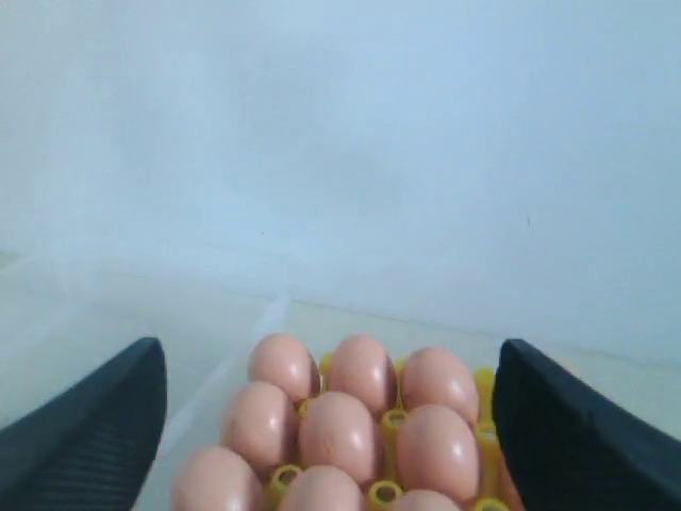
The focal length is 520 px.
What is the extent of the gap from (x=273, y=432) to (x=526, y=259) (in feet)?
0.759

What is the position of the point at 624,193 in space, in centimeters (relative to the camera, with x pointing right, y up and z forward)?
(19.1, 2.7, 35.4)

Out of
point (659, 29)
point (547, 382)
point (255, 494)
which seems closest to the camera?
point (547, 382)

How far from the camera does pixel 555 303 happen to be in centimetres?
40.6

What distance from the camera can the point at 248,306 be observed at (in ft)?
1.617

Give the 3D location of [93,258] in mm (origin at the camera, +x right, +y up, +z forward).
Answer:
(-269, -27, 578)

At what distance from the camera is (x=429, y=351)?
0.312 metres

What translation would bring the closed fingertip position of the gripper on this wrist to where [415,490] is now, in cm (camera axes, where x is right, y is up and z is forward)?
(3.7, -8.9, 12.9)

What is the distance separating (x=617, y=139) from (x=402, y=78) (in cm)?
14.7

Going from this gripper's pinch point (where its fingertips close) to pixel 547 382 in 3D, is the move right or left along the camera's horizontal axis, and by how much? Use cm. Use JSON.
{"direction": "right", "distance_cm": 3.7}

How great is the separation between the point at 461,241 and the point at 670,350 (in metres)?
0.170

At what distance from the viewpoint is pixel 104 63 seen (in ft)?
1.503

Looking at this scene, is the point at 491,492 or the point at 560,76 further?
the point at 560,76

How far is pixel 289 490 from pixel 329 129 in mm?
264

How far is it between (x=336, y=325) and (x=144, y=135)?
24.4 centimetres

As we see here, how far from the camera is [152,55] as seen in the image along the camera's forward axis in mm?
437

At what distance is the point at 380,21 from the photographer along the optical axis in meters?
0.359

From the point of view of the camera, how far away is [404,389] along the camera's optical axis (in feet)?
1.002

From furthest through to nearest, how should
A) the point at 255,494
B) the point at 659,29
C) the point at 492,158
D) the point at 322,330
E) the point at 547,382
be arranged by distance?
the point at 322,330 > the point at 492,158 > the point at 659,29 > the point at 255,494 > the point at 547,382

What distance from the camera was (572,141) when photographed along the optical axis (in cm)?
35.1

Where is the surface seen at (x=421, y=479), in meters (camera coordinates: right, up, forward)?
(0.039, -0.116, 0.249)

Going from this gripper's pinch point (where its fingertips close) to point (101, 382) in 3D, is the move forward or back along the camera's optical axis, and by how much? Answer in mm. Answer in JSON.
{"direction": "back", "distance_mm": 29}

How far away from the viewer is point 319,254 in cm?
46.5

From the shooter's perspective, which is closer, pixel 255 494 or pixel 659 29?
pixel 255 494

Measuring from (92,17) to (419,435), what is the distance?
0.414 metres

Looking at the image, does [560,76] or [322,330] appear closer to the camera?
[560,76]

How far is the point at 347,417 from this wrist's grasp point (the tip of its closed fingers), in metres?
0.163
